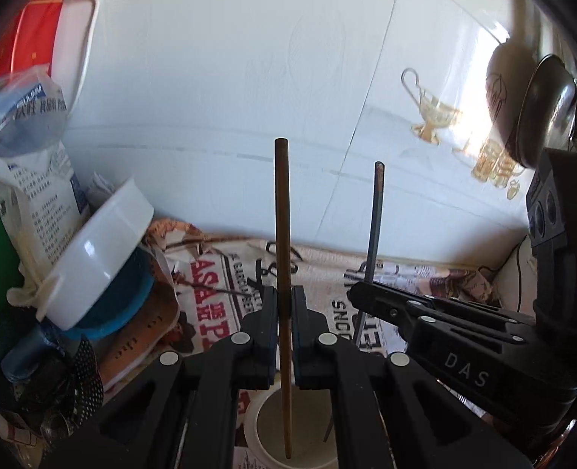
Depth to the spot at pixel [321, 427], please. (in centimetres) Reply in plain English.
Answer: From where the picture was taken, the spot at pixel [321, 427] is about 14.7 cm away.
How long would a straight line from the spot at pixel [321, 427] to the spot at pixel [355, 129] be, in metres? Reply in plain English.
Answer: Going straight from the spot at pixel [321, 427] to the spot at pixel [355, 129] covers 0.303 m.
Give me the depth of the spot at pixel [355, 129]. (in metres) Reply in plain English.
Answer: The camera sees the spot at pixel [355, 129] at a depth of 0.238 m.
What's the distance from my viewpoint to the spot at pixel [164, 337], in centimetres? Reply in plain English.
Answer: From the viewpoint of this photo, the spot at pixel [164, 337] is 23.3 cm away.
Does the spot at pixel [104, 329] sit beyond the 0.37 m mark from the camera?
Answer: Nope
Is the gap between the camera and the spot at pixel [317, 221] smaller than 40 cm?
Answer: Yep
